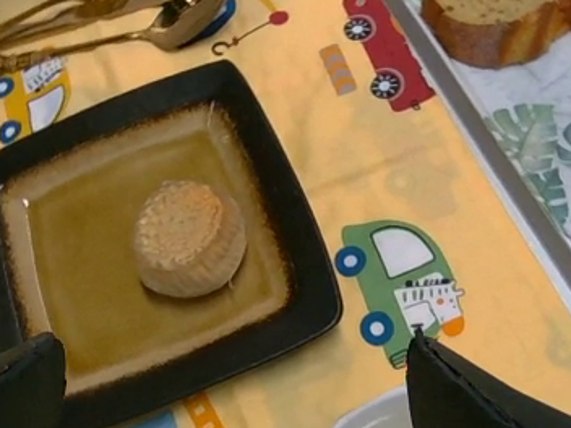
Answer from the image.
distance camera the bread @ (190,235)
Roughly 338 mm.
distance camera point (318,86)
Roughly 422 mm.
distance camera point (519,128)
Roughly 385 mm.
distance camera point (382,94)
Roughly 413 mm.
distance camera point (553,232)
Roughly 356 mm.
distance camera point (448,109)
Roughly 402 mm.
